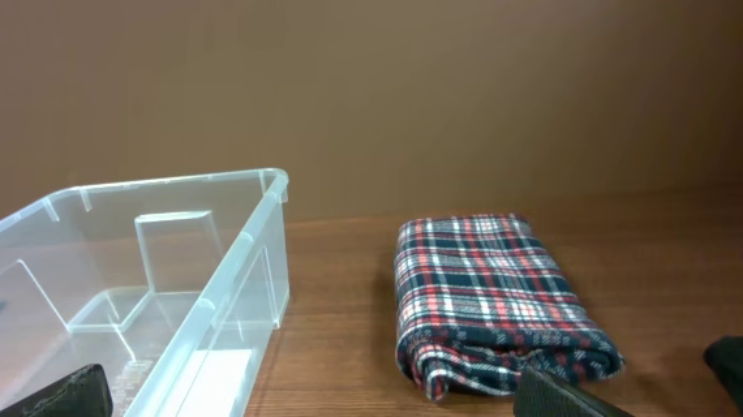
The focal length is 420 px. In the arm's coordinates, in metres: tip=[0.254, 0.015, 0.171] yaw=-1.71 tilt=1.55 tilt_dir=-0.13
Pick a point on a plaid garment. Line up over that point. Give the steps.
Plaid garment: pixel (493, 318)
Spot straight below the gripper: below the picture
Offset right in the picture ≈ 0.109 m
Offset up in the picture ≈ 0.189 m
Picture right, in the arm's axes = (cos(yaw), sin(yaw)) = (cos(-1.71), sin(-1.71)) = (-0.139, -0.990)
Picture up, in the arm's axes = (-sin(yaw), cos(yaw)) = (0.990, -0.139)
Move = offset right × picture right + offset up × picture up = 0.109 × (-0.139, -0.990) + 0.189 × (0.990, -0.139) = (0.172, -0.134) m
New position = tip + move = (0.254, 0.015) + (0.172, -0.134) = (0.426, -0.119) m
Length of the move = √(0.172² + (-0.134)²) = 0.218 m
Lined up before moving (within 0.02 m)? 0.218 ≥ 0.02, so no
